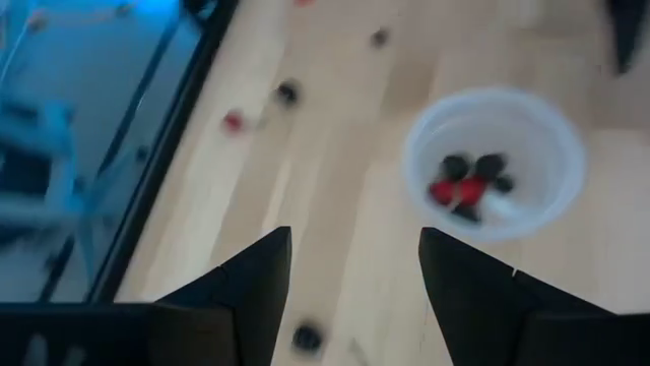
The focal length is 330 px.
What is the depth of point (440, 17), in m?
0.364
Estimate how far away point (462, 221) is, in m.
0.280
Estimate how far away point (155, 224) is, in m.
0.365
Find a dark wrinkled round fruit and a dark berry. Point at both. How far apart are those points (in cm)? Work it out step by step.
Dark wrinkled round fruit: at (457, 163), depth ~ 28.2 cm
Dark berry: at (465, 211), depth ~ 28.1 cm
Offset in the image plane ~ 4.2 cm
Depth offset = 28.2 - 28.1 = 0.1 cm
Straight-line distance = sqrt(offset in the image plane**2 + depth offset**2) = sqrt(4.2**2 + 0.1**2) = 4.2 cm
